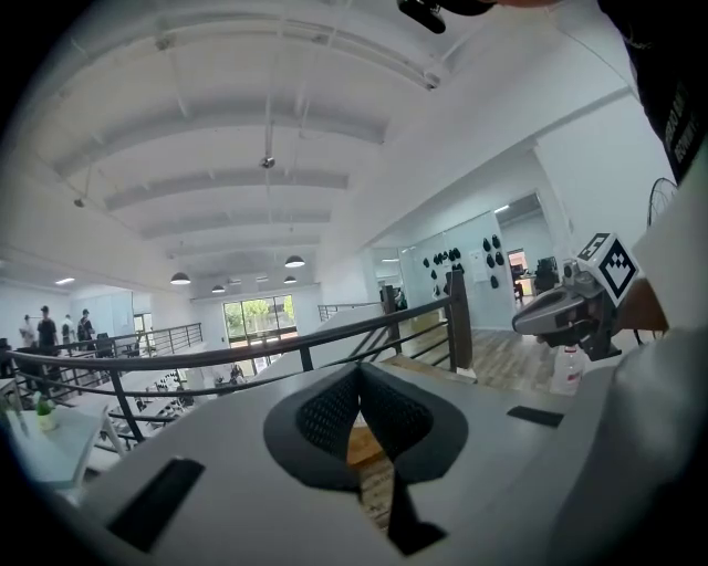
> Check whether the distance from the camera to the point at (446, 274) is below 400cm. Return a boolean.
True
> Camera-to-point at (273, 219) range? I need it in cm.
The point at (273, 219) sits about 415cm away.
> The point at (405, 302) or the point at (293, 200), farther from camera?
The point at (405, 302), I'd say.
> How far back from the lens is the point at (211, 187)? I need it in cm.
Close to 233cm.
